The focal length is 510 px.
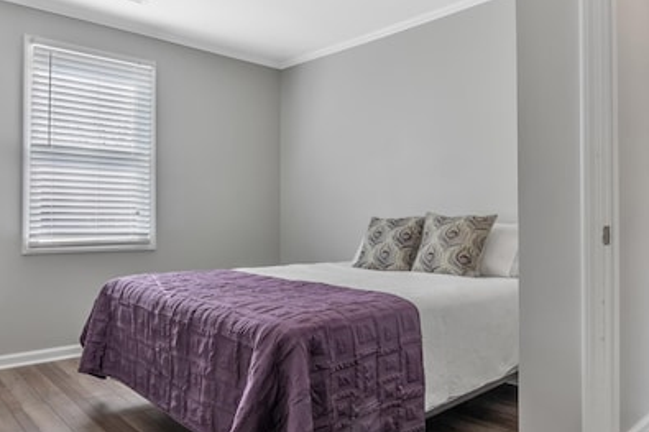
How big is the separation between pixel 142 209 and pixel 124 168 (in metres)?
0.35

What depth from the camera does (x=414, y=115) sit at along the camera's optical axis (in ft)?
12.8

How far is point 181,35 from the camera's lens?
3986 millimetres

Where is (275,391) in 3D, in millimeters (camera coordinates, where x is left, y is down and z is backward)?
(161, 560, -1610)

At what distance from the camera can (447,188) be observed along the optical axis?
3704 millimetres

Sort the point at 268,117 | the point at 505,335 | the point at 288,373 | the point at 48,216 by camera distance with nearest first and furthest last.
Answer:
1. the point at 288,373
2. the point at 505,335
3. the point at 48,216
4. the point at 268,117

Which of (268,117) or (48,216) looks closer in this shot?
(48,216)

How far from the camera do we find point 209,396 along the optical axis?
6.19 feet

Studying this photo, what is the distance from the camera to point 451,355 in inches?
88.6

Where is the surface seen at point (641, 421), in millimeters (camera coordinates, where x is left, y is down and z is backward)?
(-1372, 903, -2412)

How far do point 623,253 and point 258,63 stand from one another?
3.43 m

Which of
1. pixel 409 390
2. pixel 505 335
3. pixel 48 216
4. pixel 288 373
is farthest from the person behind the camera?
pixel 48 216

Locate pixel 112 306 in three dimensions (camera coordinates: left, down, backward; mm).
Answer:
(1113, 474, -2556)

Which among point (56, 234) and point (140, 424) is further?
point (56, 234)

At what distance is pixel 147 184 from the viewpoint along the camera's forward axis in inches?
153

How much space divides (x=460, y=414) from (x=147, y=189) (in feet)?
8.83

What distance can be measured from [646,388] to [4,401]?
314cm

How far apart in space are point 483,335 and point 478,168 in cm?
145

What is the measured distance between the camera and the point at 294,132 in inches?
188

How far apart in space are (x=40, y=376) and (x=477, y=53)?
11.5 feet

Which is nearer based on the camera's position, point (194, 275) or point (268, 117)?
point (194, 275)

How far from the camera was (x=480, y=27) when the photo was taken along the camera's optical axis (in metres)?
3.55

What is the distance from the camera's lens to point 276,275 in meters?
2.90
